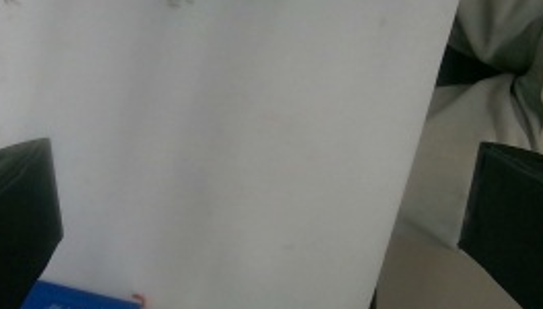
Operator: Guess how far the bare sheet @ (223, 50) is from the lens. Use centimetres.
Robot: 26.0 cm
Operator: For this image, determine the depth of the point at (498, 116). Use centimetres.
Robot: 42.9 cm
Operator: Roughly how far is the point at (184, 110) from the bare sheet @ (223, 50) in the actual scene? Use centimetres.
Robot: 4.2 cm
Operator: Of the point at (437, 50) and the point at (513, 194), is the latter farther from the camera? Reply YES or NO.
Robot: NO
